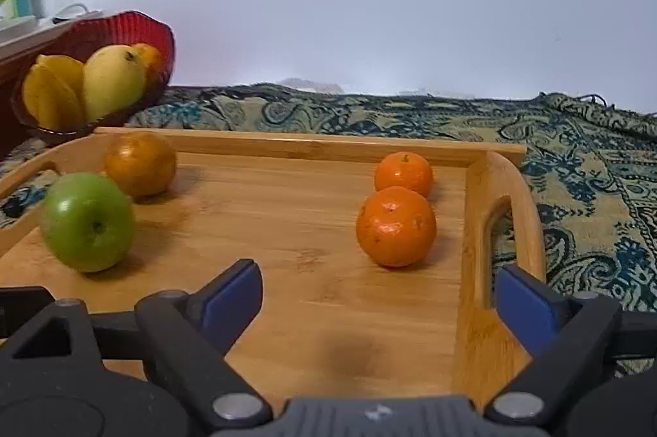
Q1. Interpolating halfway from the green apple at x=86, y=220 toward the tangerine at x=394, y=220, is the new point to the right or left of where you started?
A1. right

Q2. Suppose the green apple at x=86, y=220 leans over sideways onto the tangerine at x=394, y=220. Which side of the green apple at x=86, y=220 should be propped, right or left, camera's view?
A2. right

